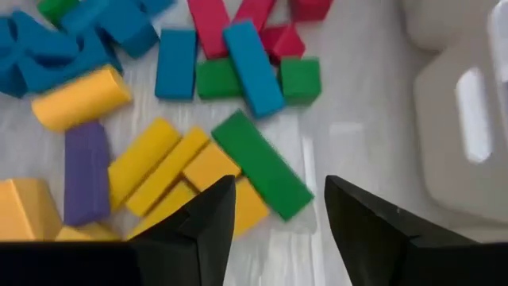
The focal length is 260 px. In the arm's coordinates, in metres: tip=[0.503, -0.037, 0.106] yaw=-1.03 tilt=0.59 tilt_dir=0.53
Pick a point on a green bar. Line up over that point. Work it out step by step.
Green bar: at (262, 171)
Going straight down, the gripper lands at: (266, 193)
Error right in the image ~ -0.003 m
Error up in the image ~ 0.016 m
Image right, in the arm's axes = (cos(yaw), sin(yaw)) = (cos(-1.03), sin(-1.03)) = (0.515, -0.857)
Image up, in the arm's axes = (-sin(yaw), cos(yaw)) = (0.857, 0.515)
Move = error right * image right + error up * image up = -0.003 * (0.515, -0.857) + 0.016 * (0.857, 0.515) = (0.012, 0.011) m
Target = tip + move = (0.503, -0.037) + (0.012, 0.011) = (0.515, -0.026) m
Length of the move = sqrt(0.012**2 + 0.011**2) = 0.016 m
Lined up to begin with (within 0.02 m)? 0.016 < 0.02, so yes
